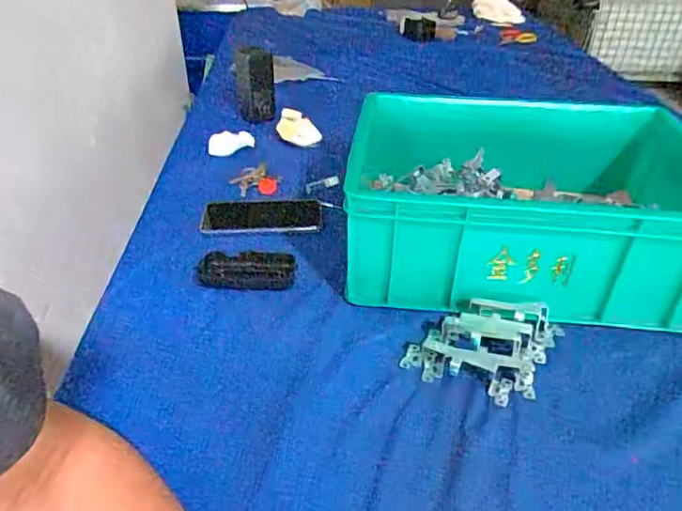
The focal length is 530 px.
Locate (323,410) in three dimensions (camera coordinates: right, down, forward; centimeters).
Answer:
(-1.7, 15.2, 51.6)

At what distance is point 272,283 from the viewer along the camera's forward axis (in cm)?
61.8

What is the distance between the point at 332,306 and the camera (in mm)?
595

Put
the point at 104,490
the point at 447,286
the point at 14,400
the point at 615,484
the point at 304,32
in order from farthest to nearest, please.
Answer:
the point at 304,32
the point at 447,286
the point at 615,484
the point at 104,490
the point at 14,400

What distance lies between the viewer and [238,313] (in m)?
0.592

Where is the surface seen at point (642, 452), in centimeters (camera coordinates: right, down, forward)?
(26.3, 17.2, 45.9)

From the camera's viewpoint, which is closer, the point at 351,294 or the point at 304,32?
the point at 351,294

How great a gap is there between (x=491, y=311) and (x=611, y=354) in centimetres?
12.7

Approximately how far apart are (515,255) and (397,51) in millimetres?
1199

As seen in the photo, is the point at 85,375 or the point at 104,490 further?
the point at 85,375

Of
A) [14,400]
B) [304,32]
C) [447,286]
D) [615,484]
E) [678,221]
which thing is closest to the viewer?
[14,400]

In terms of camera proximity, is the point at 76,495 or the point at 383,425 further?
the point at 383,425

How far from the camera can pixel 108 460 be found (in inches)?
14.18

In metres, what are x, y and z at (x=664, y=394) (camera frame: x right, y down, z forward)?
(0.311, 0.134, 0.505)

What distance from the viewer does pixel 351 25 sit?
5.169 feet

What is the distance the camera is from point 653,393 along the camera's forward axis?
1.662 ft

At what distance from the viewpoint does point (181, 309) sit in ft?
1.936

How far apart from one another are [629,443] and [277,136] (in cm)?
72.3

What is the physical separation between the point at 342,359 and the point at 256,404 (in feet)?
0.321

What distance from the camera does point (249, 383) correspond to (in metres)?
0.539

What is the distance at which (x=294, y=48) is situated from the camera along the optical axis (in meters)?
1.617

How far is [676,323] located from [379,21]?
1274mm

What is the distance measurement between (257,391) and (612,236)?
37.9 cm
